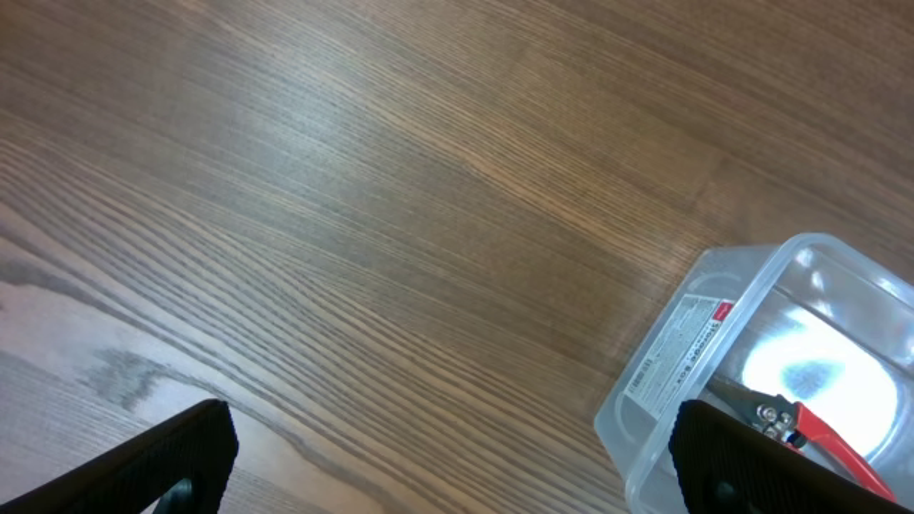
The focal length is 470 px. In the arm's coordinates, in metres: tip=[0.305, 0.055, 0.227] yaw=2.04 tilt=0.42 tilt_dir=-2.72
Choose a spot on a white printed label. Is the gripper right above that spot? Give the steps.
White printed label: pixel (700, 313)
Spot straight below the gripper: (450, 292)
Gap right in the picture: about 0.154 m
Gap up in the picture: about -0.006 m
Picture right, in the arm's axes = (cos(yaw), sin(yaw)) = (cos(2.04), sin(2.04)) = (-0.452, 0.892)
Picture up, in the arm's axes = (-sin(yaw), cos(yaw)) = (-0.892, -0.452)
Move = gap right * picture right + gap up * picture up = 0.154 * (-0.452, 0.892) + (-0.006) * (-0.892, -0.452) = (-0.064, 0.140) m
New position = tip + move = (0.305, 0.055) + (-0.064, 0.140) = (0.241, 0.195) m
Distance to move = sqrt((-0.064)^2 + 0.140^2) = 0.154 m
Lined up (within 0.02 m)? 0.154 >= 0.02, so no
